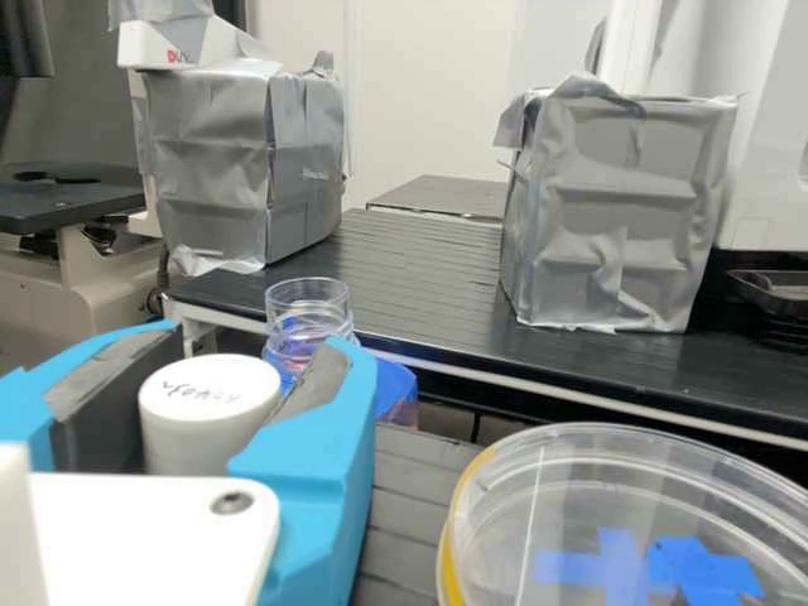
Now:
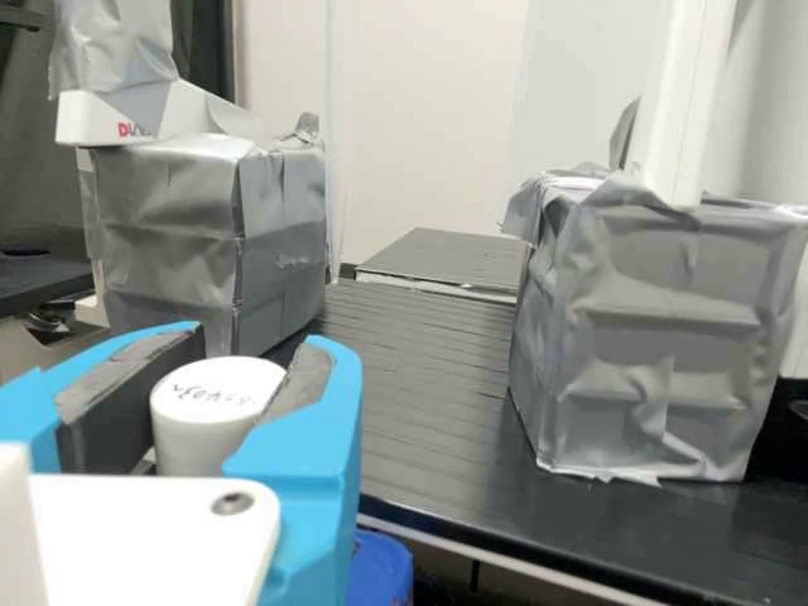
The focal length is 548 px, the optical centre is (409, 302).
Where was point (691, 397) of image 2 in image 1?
[641, 260]
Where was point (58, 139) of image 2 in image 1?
[119, 63]
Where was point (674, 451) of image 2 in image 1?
[628, 307]
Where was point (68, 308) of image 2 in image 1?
[122, 221]
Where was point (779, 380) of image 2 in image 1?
[715, 248]
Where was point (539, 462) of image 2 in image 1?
[519, 319]
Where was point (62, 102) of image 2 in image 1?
[122, 31]
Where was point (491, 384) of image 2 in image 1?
[487, 277]
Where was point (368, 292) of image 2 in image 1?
[379, 217]
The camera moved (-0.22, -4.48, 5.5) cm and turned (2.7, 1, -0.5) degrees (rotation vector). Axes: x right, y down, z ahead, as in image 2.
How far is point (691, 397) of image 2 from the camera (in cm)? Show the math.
In image 1: (641, 260)
Lens distortion: small
Corrected for the turn = (641, 260) rotated by (-2.7, -1, 0.5) degrees = (630, 288)
Disparity in y = 288 - 397 = -109 px
Pixels from centre = 288 - 302 = -14 px
Depth = (focal length · move down - pixels from centre · move ahead) / disparity = (548 · (-4.48) - (-14) · 5.5) / (-109) = (-2455.04 - (-77)) / (-109) = -2378.04 / (-109) = 21.8 cm
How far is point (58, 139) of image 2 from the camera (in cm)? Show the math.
In image 1: (119, 63)
Lens distortion: small
Corrected for the turn = (119, 63) rotated by (-2.7, -1, 0.5) degrees = (114, 89)
Disparity in x = 114 - 58 = 56 px
Pixels from centre = 114 - 409 = -295 px
Depth = (focal length · move right - pixels from centre · move ahead) / disparity = (548 · (-0.22) - (-295) · 5.5) / 56 = (-120.56 - (-1622.5)) / 56 = 1501.94 / 56 = 26.8 cm
